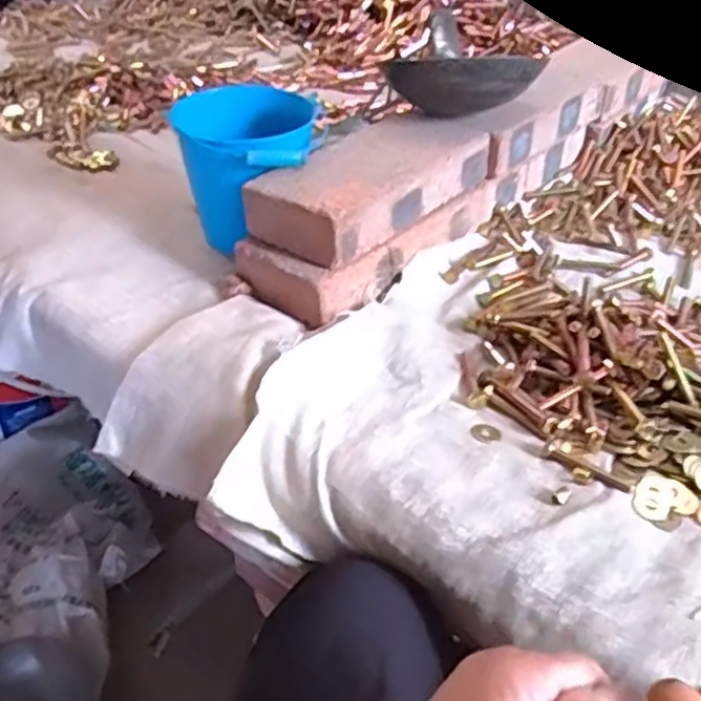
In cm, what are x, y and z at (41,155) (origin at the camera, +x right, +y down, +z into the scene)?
(-37.3, -23.5, 87.8)

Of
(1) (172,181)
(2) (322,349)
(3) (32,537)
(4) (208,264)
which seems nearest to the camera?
(2) (322,349)

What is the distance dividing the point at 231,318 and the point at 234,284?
0.199ft

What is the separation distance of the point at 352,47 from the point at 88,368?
0.74 m

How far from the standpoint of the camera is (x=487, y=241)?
0.74 metres

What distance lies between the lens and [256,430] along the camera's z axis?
0.52m

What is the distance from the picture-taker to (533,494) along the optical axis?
492mm

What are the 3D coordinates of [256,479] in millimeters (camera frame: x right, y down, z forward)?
(-67, 91, 518)

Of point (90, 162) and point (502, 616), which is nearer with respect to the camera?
point (502, 616)

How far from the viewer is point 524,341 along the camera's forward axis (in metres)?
0.60

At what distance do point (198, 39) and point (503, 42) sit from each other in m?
0.52

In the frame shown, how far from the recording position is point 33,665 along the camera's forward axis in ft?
2.79

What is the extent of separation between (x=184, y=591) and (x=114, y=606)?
0.09m

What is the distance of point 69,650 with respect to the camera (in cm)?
85.9

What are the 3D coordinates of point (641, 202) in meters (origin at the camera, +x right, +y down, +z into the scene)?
(0.318, -0.162, 0.795)

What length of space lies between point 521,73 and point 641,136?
259 mm

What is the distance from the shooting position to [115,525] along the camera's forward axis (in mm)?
1047

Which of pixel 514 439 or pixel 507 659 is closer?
pixel 507 659

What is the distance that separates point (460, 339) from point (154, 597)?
0.60 meters

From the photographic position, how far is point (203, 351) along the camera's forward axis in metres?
0.58

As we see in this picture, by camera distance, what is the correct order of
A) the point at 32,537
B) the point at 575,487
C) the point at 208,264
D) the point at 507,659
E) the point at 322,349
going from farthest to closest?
the point at 32,537 → the point at 208,264 → the point at 322,349 → the point at 575,487 → the point at 507,659

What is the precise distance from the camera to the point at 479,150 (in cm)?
70.8

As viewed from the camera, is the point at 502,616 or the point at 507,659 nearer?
the point at 507,659
